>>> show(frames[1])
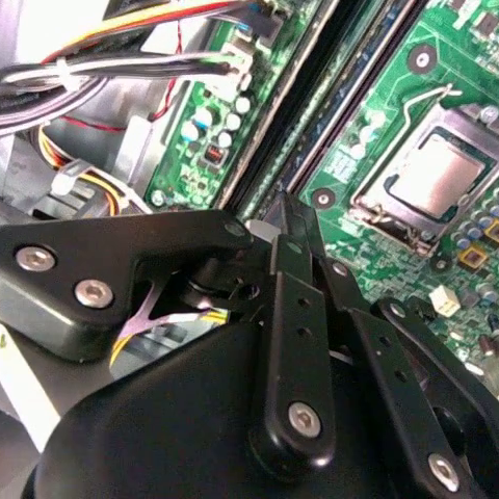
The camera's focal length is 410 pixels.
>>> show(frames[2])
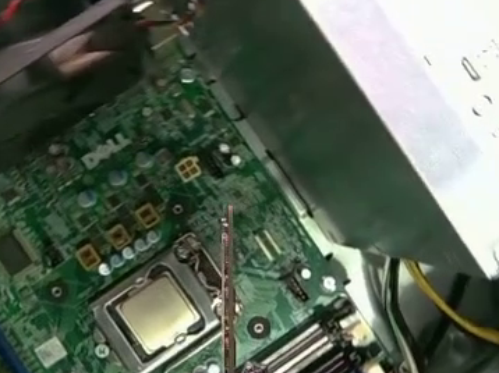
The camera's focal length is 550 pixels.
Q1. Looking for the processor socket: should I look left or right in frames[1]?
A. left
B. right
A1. B

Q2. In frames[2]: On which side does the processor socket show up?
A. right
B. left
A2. B

